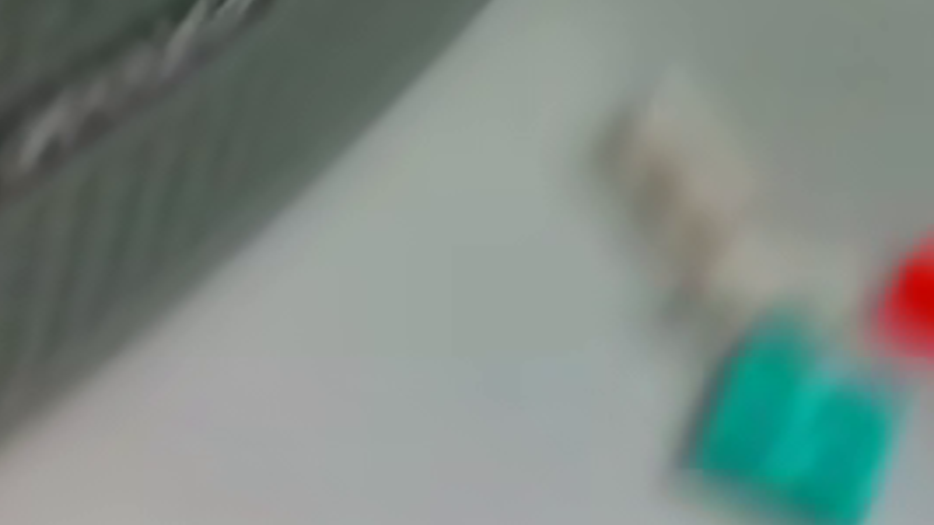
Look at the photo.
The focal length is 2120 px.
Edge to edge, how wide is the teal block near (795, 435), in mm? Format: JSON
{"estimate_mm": 33}
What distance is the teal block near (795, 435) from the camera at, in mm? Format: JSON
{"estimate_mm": 379}
